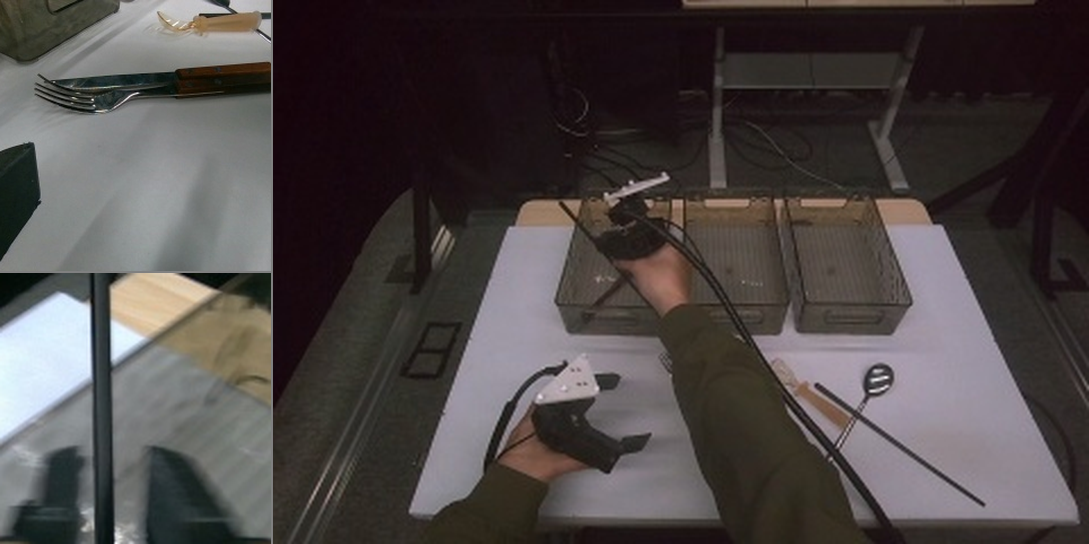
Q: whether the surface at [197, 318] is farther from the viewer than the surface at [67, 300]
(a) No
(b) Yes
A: (a)
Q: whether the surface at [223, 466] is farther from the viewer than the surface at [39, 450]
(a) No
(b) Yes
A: (b)
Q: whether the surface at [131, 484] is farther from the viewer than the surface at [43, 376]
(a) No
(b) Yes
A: (a)
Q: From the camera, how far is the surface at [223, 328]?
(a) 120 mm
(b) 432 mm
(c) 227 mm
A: (c)
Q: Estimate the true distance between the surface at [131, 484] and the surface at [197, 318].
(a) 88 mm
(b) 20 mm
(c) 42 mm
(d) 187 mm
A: (a)
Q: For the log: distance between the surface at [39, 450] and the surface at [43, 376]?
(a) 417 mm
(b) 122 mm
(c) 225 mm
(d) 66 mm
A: (b)
